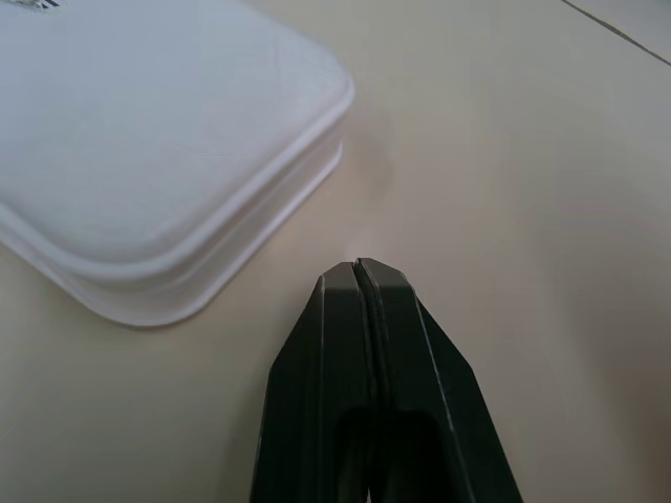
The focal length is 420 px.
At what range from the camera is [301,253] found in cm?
10.9

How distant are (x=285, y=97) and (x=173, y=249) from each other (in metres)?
0.046

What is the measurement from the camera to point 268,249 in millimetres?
107

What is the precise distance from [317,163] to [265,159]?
0.079 feet

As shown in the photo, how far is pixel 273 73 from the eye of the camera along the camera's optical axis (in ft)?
0.326

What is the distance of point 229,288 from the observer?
0.325 ft

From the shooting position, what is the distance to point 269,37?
0.107 meters

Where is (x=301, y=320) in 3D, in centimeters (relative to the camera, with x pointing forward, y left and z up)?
(7.1, 0.5, -1.2)

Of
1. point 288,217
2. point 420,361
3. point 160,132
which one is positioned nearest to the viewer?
point 420,361

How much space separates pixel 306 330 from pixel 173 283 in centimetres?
2.9

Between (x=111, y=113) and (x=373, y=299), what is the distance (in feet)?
0.222

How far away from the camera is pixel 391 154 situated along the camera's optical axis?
5.17 inches

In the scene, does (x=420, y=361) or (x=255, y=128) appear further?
(x=255, y=128)

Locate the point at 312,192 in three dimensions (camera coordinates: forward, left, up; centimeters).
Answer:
(11.8, 0.5, 1.7)

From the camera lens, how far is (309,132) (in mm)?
94

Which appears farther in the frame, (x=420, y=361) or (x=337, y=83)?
(x=337, y=83)

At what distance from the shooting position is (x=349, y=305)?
0.227ft

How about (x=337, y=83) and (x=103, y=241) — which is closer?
(x=103, y=241)

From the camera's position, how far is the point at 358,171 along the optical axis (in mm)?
126

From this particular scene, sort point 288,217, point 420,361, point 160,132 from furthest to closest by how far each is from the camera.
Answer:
point 288,217
point 160,132
point 420,361

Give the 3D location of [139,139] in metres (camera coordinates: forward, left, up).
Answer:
(0.083, 0.038, 0.023)

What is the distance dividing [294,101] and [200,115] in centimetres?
2.1
